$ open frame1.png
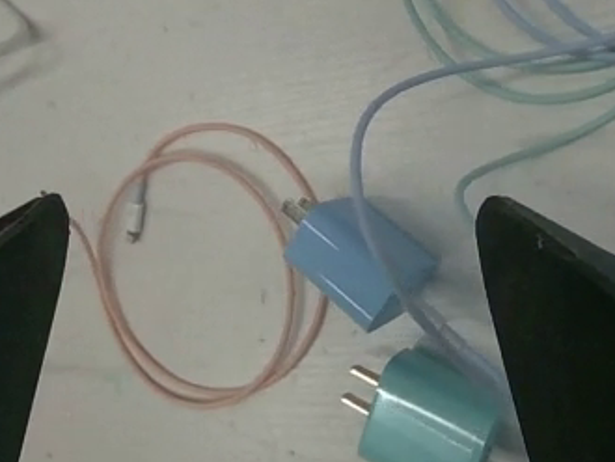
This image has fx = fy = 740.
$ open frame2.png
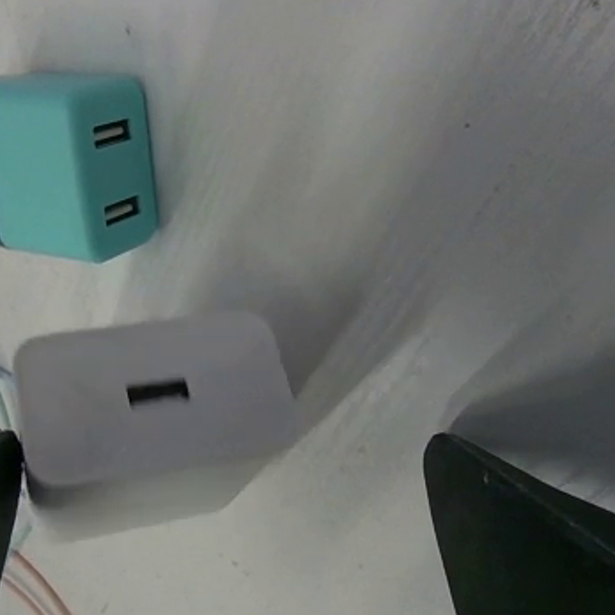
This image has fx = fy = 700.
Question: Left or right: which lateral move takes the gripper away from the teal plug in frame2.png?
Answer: right

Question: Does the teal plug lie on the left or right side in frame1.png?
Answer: right

